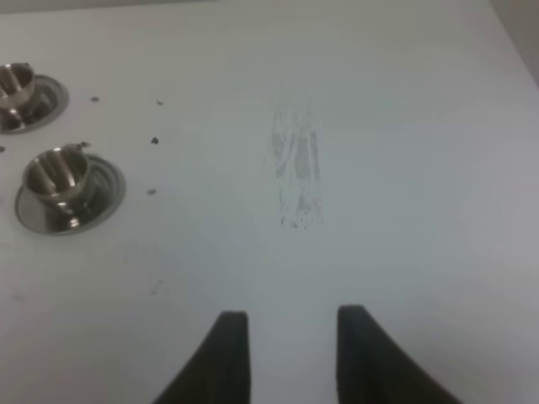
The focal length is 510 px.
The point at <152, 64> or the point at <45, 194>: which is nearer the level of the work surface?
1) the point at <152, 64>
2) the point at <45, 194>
1
